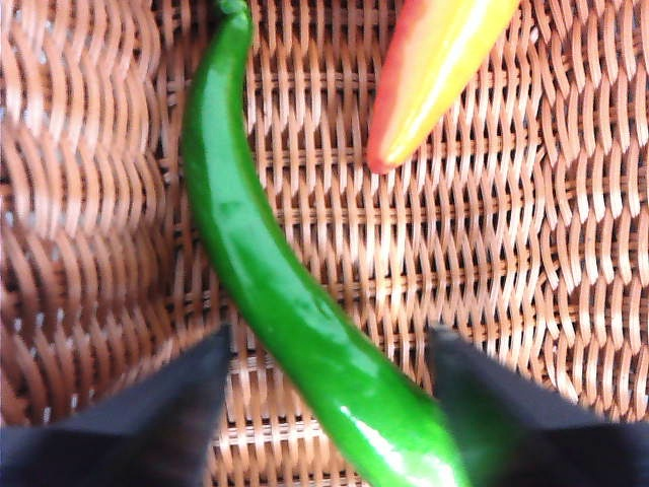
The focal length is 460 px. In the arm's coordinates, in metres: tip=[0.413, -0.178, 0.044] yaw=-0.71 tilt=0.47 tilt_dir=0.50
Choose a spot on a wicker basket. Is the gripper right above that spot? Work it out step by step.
Wicker basket: at (508, 235)
Going straight down, the gripper lands at: (331, 337)
Offset right in the image ≈ 0.073 m
Offset up in the image ≈ 0.032 m
Image right, in the arm's axes = (cos(yaw), sin(yaw)) = (cos(-0.71), sin(-0.71)) = (0.758, -0.652)
Image up, in the arm's axes = (-sin(yaw), cos(yaw)) = (0.652, 0.758)
Move = offset right × image right + offset up × image up = 0.073 × (0.758, -0.652) + 0.032 × (0.652, 0.758) = (0.076, -0.023) m
Goal = tip + move = (0.413, -0.178) + (0.076, -0.023) = (0.489, -0.201) m
Distance to move = √(0.076² + (-0.023)²) = 0.079 m
Lined up (within 0.02 m)? 0.079 ≥ 0.02, so no
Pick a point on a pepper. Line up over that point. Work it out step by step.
Pepper: at (442, 40)
Going straight down, the gripper lands at: (331, 337)
Offset right in the image ≈ 0.034 m
Offset up in the image ≈ 0.088 m
Image right, in the arm's axes = (cos(yaw), sin(yaw)) = (cos(-0.71), sin(-0.71)) = (0.758, -0.652)
Image up, in the arm's axes = (-sin(yaw), cos(yaw)) = (0.652, 0.758)
Move = offset right × image right + offset up × image up = 0.034 × (0.758, -0.652) + 0.088 × (0.652, 0.758) = (0.083, 0.045) m
Goal = tip + move = (0.413, -0.178) + (0.083, 0.045) = (0.496, -0.133) m
Distance to move = √(0.083² + 0.045²) = 0.094 m
Lined up already (within 0.02 m)? 0.094 ≥ 0.02, so no
